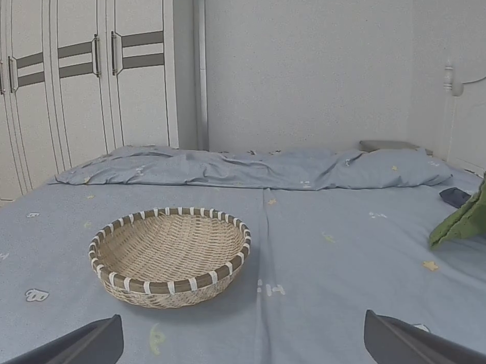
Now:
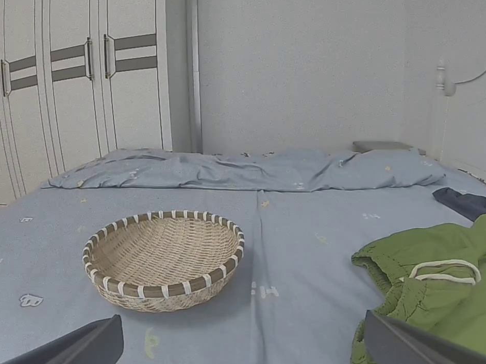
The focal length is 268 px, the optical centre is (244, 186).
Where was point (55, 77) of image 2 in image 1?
[62, 74]
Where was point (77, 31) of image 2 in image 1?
[84, 28]
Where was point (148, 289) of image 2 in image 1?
[153, 285]
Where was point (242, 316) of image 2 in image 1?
[247, 314]
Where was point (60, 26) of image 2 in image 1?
[67, 23]
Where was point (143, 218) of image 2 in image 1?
[149, 214]
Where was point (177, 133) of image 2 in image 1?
[183, 130]
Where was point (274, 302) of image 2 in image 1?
[280, 300]
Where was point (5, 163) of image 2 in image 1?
[12, 159]
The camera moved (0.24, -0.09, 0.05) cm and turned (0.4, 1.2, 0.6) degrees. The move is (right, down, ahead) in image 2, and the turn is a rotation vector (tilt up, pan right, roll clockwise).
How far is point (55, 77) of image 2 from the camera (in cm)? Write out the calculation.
Same point in image 1: (62, 74)
Lens distortion: too large to triangulate
Depth by eye ≈ 129.7 cm
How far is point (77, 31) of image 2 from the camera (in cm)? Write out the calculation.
Same point in image 1: (84, 28)
Lens distortion: too large to triangulate
Depth by eye ≈ 121.9 cm
